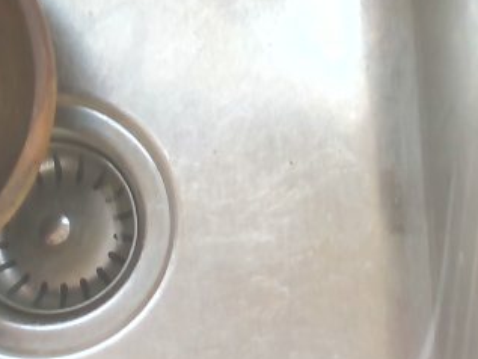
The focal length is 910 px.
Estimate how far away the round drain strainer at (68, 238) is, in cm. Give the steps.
Real span ~ 7.3 cm
Edge pixels: (20, 308), (117, 170)
Span in pixels = sqrt((117 - 20)**2 + (308 - 170)**2) = 169 px
Distance from the camera = focal length * real span / span in pixels = 910 * 7.3 / 169 = 39.3 cm
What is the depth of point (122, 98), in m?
0.406
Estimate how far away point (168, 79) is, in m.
0.406
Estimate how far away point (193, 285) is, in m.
0.399
